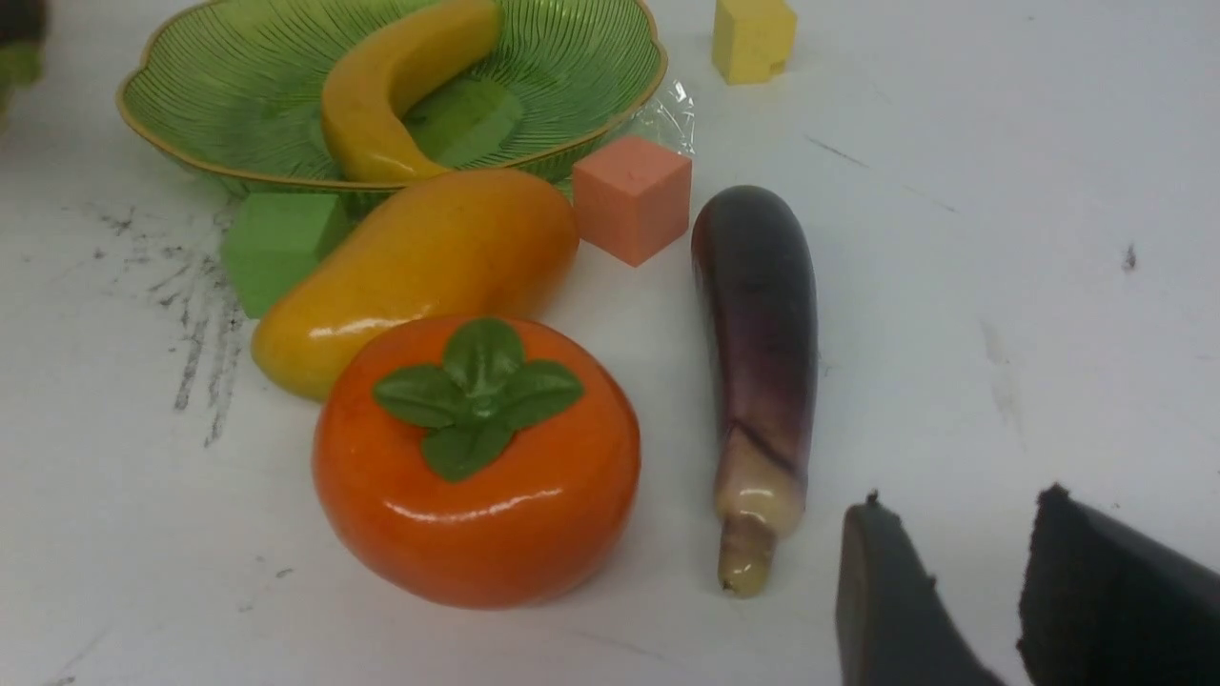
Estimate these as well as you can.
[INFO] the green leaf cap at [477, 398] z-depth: 0.22 meters.
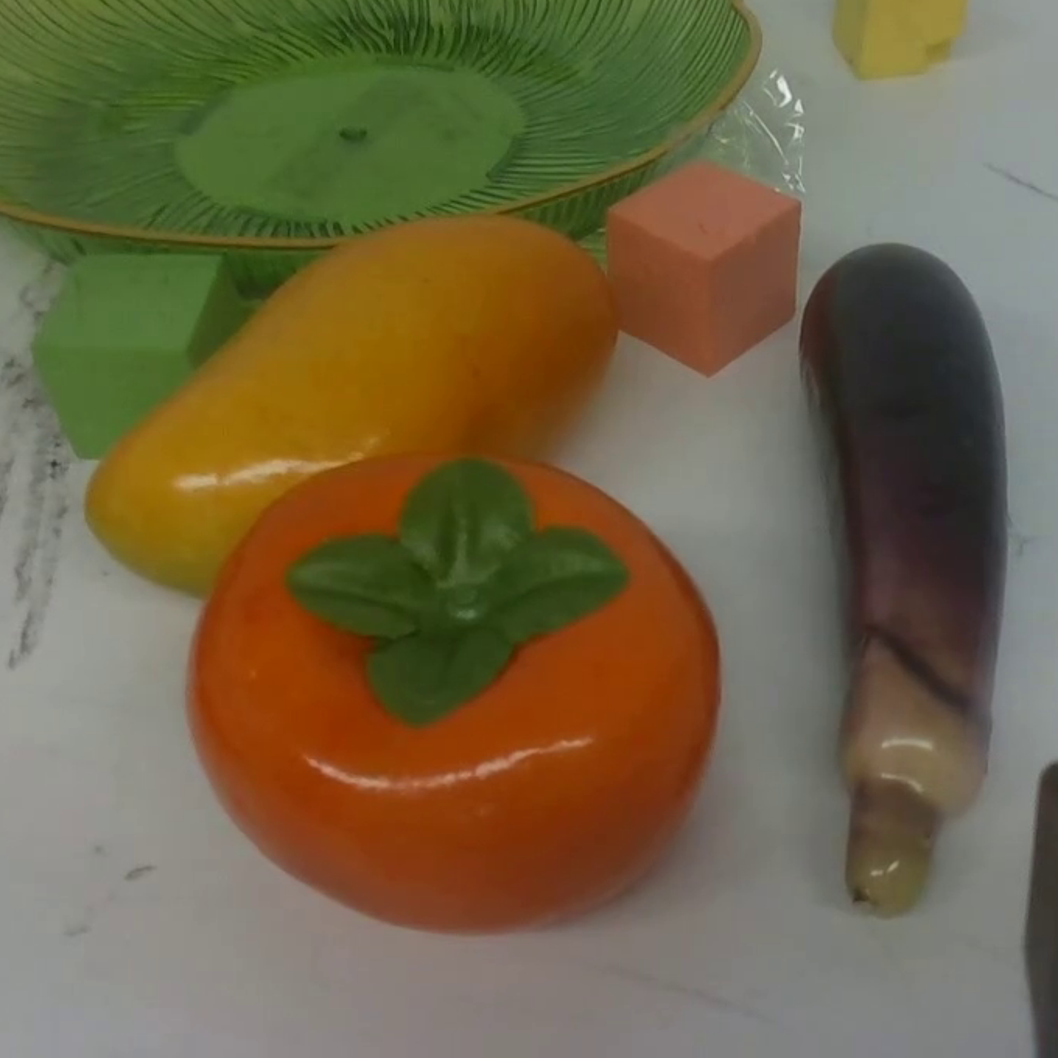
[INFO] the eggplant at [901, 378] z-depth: 0.30 meters.
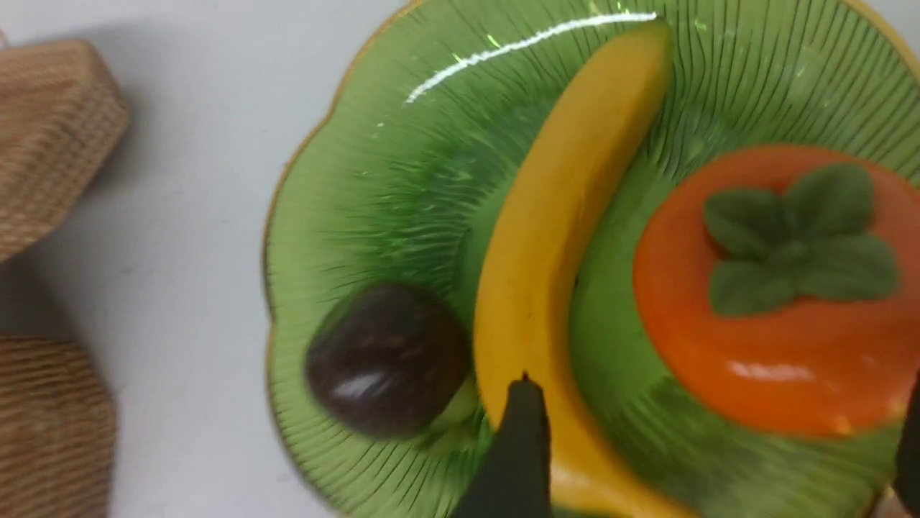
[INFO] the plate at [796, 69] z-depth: 0.22 meters.
